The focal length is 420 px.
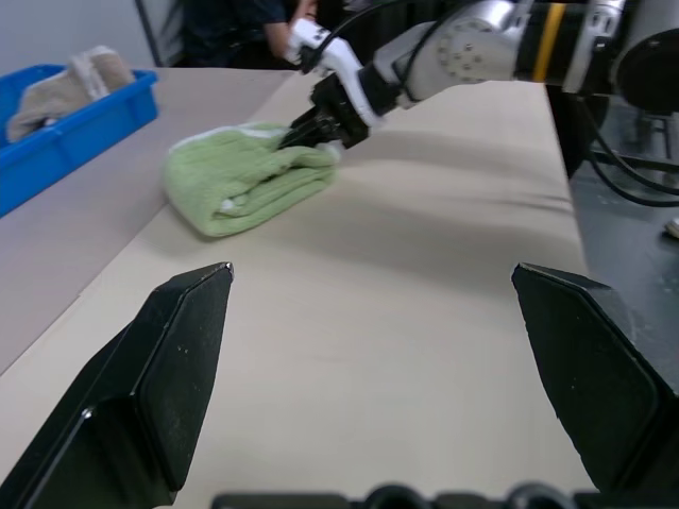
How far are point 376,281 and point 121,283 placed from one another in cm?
20.4

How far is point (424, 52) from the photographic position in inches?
13.71

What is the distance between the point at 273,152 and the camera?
0.409 metres

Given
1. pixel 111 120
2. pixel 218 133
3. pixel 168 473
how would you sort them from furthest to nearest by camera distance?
pixel 111 120, pixel 218 133, pixel 168 473

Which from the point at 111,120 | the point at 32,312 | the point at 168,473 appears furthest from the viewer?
the point at 111,120

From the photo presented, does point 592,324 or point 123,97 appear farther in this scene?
point 123,97

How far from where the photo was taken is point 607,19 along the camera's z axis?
0.281m

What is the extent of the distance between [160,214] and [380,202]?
21.2 centimetres

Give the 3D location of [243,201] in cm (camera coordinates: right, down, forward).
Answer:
(-8.4, -4.6, 36.7)

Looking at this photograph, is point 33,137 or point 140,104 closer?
point 33,137

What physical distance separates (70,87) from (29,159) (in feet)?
0.579

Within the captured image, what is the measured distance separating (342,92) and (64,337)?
0.301 meters

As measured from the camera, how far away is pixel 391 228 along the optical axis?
361 millimetres

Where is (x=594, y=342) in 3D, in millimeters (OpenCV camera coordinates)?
(44, 15, 72)

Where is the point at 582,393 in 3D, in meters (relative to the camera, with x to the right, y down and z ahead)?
(0.044, 0.025, 0.074)

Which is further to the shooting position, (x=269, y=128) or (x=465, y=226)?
(x=269, y=128)

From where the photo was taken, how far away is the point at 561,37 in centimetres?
29.4

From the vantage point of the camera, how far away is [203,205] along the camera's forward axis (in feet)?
1.142

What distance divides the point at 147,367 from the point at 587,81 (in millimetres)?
347

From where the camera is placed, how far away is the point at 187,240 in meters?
0.369

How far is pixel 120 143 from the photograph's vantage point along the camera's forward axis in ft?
1.769

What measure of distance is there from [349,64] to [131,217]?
0.255 meters

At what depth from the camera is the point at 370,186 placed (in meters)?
0.415
